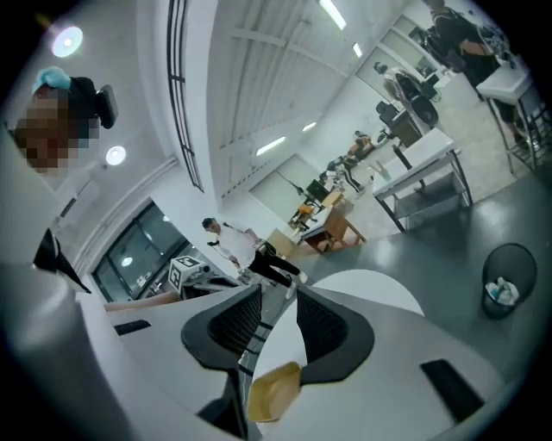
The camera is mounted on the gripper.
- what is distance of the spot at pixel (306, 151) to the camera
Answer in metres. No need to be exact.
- 4.7 meters.
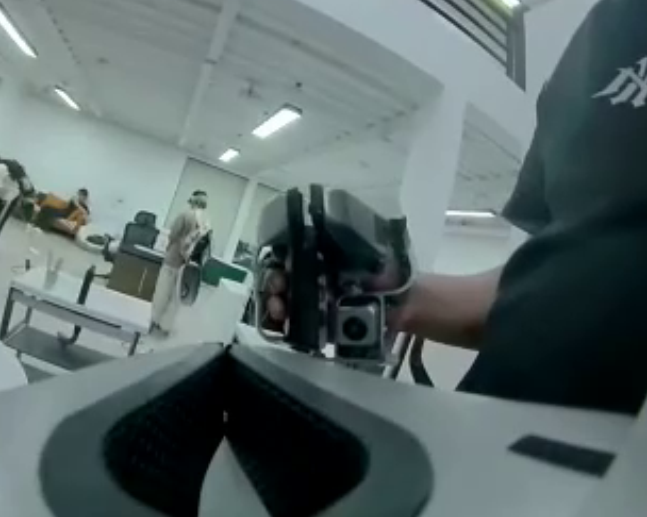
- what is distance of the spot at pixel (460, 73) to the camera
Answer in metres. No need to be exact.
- 2.1 meters.
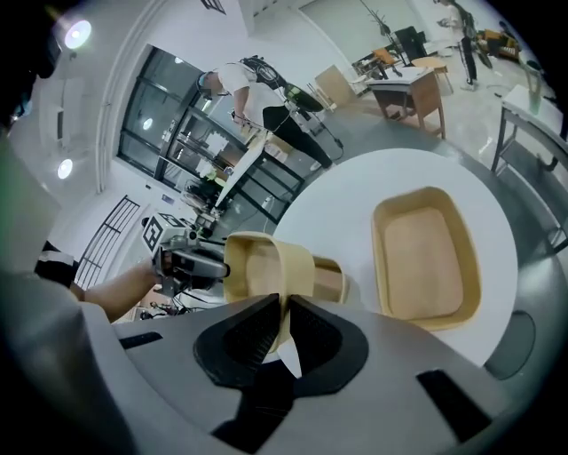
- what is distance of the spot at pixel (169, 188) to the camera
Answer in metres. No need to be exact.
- 3.3 meters.
